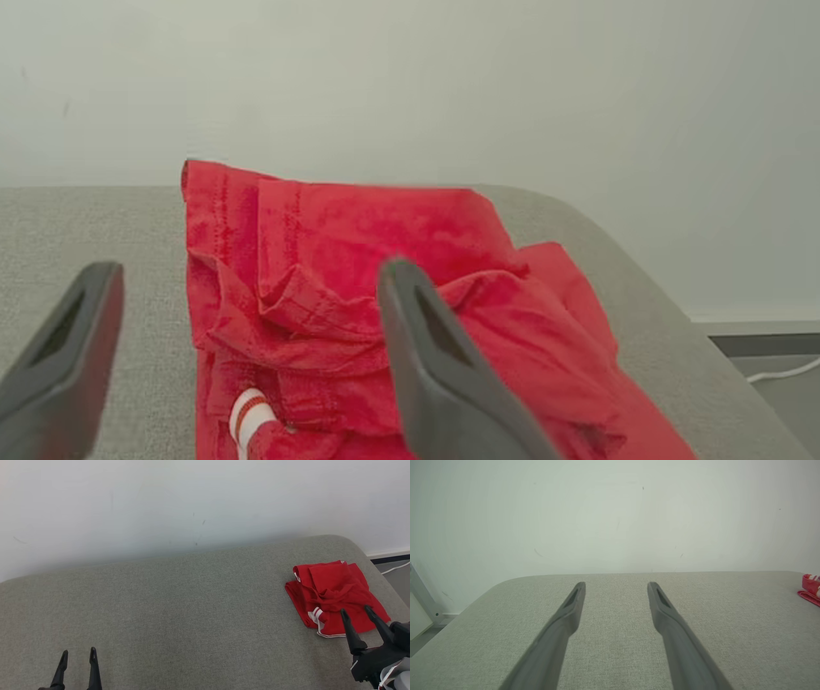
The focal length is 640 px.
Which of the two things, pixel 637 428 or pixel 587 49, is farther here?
pixel 587 49

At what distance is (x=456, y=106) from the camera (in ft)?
2.15

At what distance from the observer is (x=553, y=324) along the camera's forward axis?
253 millimetres

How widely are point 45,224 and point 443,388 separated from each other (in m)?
0.38

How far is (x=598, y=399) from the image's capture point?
25.3cm

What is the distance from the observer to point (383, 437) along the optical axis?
25.1cm

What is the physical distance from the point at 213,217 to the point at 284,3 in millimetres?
368

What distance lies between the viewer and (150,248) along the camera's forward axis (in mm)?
368

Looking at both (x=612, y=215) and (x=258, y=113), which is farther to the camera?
(x=612, y=215)

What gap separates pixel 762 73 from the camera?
727 mm

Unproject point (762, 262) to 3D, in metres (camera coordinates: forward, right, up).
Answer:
(0.882, 0.420, -0.039)

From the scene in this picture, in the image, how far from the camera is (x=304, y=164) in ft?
2.12

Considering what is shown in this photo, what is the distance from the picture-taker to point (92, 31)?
0.52 m

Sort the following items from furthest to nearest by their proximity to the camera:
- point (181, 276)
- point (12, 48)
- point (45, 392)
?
1. point (12, 48)
2. point (181, 276)
3. point (45, 392)

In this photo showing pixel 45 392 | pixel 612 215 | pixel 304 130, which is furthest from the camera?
pixel 612 215

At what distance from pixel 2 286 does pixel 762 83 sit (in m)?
0.73

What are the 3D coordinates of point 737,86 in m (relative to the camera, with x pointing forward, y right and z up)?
(0.729, 0.329, 0.148)

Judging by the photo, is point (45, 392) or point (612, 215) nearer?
point (45, 392)

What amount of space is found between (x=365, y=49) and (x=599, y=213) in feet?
1.11

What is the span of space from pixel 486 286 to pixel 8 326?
0.762 feet

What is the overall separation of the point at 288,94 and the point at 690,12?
391 mm

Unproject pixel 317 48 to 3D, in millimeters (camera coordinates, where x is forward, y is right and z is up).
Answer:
(586, -85, 169)

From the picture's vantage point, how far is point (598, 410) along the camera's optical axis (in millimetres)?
253
